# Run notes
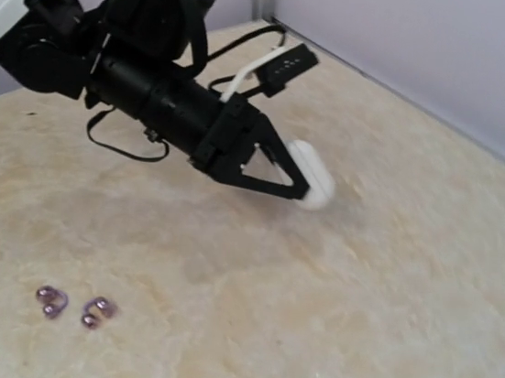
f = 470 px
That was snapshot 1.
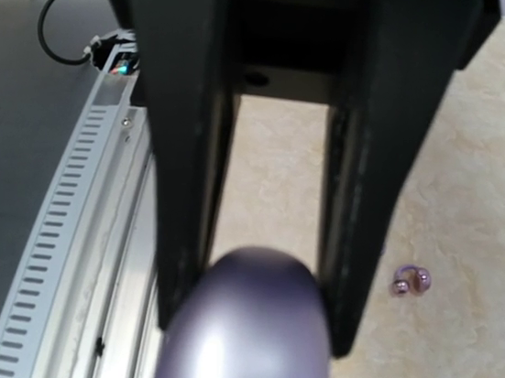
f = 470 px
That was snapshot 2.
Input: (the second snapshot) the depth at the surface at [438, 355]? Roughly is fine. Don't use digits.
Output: Thirty-two centimetres.
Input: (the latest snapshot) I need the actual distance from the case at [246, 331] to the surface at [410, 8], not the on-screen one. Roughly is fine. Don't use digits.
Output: Six centimetres.
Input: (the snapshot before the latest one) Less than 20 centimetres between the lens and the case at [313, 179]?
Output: No.
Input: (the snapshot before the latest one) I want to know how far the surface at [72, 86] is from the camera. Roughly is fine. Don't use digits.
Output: Thirty-five centimetres.
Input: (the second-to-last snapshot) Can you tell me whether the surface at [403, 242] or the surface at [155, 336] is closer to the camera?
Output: The surface at [155, 336].
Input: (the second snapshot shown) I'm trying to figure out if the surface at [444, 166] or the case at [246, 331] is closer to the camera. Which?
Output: The case at [246, 331].
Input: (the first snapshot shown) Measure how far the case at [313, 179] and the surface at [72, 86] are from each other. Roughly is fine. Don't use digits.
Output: Twenty-two centimetres.
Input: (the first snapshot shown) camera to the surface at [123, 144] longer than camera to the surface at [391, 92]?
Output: No.
